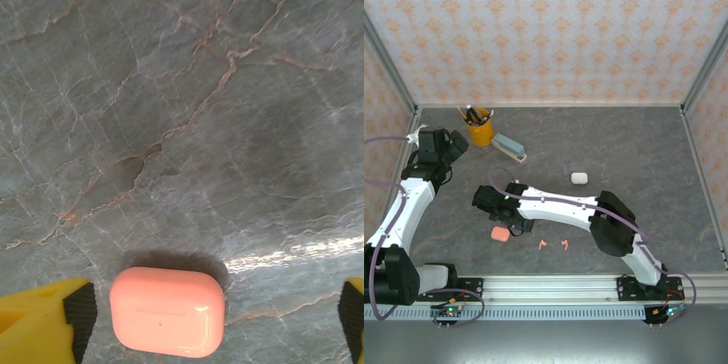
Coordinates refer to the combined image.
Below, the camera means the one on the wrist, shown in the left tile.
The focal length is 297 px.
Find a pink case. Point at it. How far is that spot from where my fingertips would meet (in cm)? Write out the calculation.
Where the fingertips would meet: at (217, 291), depth: about 9.3 cm
Pink case: at (167, 309), depth: about 14.6 cm
Forward = object depth - fingertip depth = 14.6 - 9.3 = 5.3 cm
Right of the fingertips: about -2.4 cm
Down from the fingertips: about 2.9 cm
Distance = sqrt(forward^2 + right^2 + down^2) = sqrt(5.3^2 + (-2.4)^2 + 2.9^2) = 6.5 cm
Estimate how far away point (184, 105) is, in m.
0.14
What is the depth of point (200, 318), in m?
0.14
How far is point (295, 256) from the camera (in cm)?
14.9
